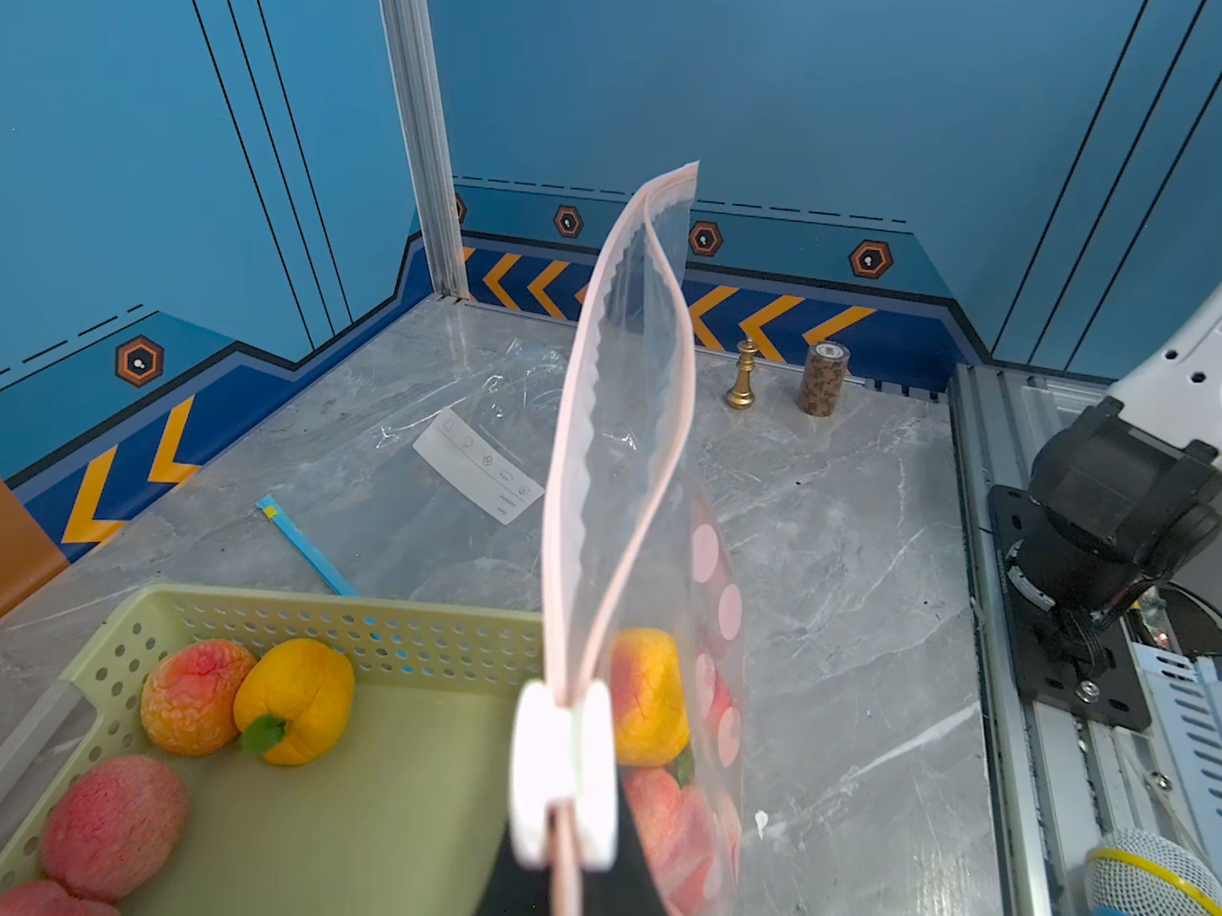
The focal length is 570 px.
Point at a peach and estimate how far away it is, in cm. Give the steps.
Position in the image: (112, 833)
Endpoints: (71, 787), (160, 868)
Apparent size = sqrt((160 - 71)^2 + (868 - 787)^2) = 120 px
Real size ≈ 6.3 cm
Distance from the camera = focal length * real size / apparent size = 570 * 6.3 / 120 = 29.9 cm
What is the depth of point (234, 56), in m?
0.573
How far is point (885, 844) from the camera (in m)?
0.323
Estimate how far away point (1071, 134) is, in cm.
53.1
